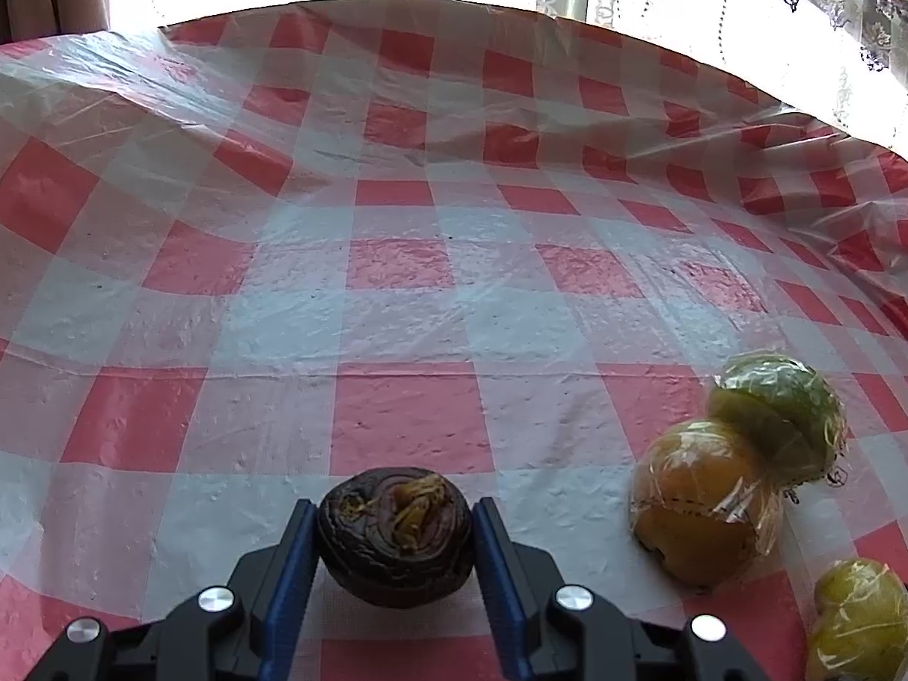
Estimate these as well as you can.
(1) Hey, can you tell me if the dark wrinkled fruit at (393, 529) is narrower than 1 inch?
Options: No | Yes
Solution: No
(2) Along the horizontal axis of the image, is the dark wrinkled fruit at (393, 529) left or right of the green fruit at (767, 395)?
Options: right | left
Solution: left
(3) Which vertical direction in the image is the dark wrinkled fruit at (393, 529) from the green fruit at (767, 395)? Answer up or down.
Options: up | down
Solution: down
